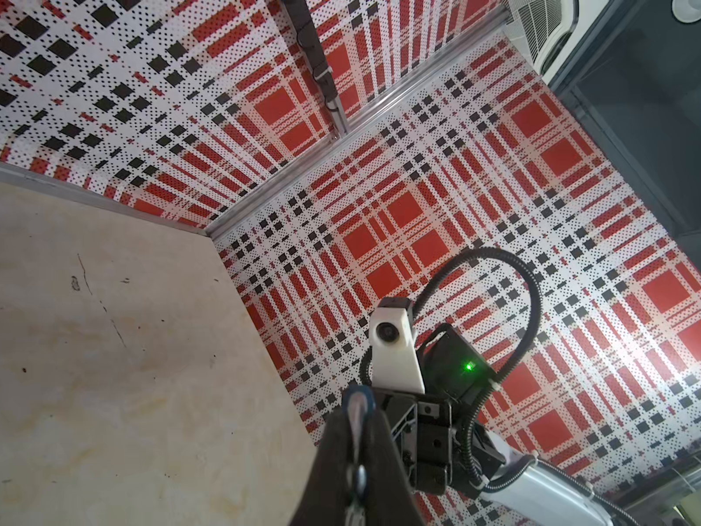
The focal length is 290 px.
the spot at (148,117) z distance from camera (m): 0.505
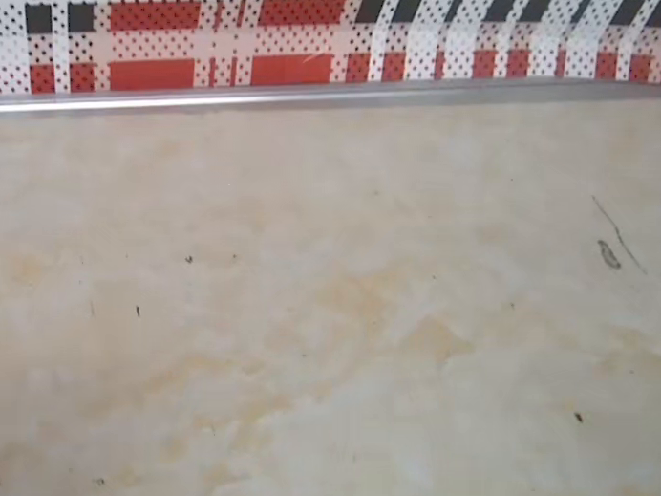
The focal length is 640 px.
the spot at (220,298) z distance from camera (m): 0.362
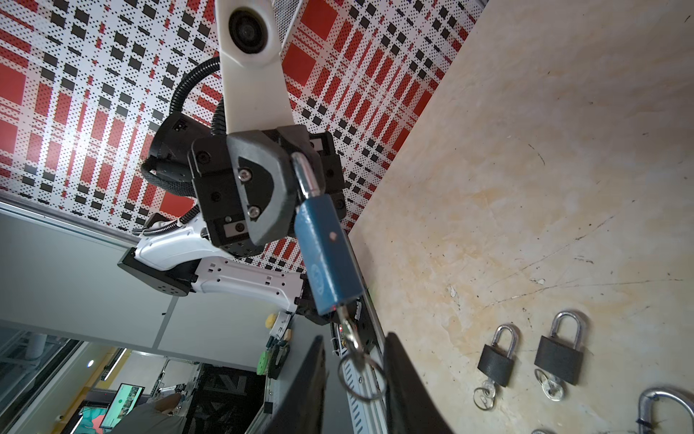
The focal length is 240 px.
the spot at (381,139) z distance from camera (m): 0.745
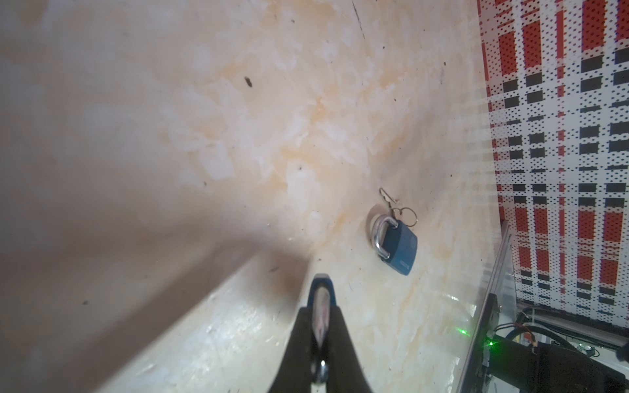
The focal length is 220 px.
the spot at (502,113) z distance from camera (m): 0.468
